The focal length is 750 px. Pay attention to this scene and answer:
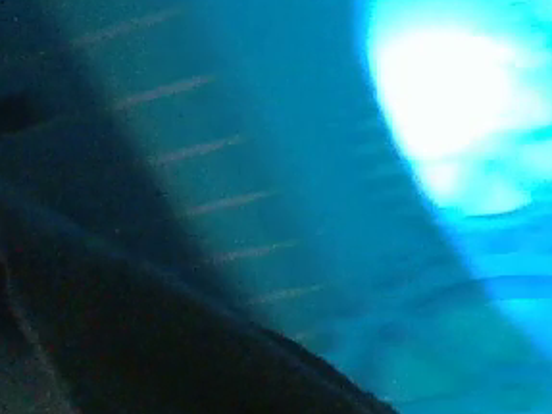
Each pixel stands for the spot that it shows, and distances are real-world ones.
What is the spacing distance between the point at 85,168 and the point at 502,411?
31.9cm

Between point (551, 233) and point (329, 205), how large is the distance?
0.13 meters

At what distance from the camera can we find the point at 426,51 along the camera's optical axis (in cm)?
35.6

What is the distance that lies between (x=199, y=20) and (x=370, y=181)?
0.405ft

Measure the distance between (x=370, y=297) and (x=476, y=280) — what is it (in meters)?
0.07

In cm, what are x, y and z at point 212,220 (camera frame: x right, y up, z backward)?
(-3.5, -0.8, -44.3)

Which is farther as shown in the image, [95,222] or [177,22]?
[95,222]

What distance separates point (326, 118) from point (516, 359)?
0.21 m

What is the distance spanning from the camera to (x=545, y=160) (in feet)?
1.25

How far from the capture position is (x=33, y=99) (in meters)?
0.41

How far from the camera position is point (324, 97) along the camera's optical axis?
38.2cm

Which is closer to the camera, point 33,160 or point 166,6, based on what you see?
point 166,6

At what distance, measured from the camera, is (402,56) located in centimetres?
36.0

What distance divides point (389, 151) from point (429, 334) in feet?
0.47

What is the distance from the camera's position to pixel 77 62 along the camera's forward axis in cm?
39.4

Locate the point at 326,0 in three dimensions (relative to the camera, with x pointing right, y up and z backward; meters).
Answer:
(0.024, 0.096, -0.350)

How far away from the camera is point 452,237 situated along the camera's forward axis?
423 mm

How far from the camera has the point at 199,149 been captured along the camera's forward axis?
0.41 metres

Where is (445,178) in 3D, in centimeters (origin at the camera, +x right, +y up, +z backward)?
(9.2, 1.6, -39.8)

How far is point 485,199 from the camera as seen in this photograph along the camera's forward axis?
0.40 meters
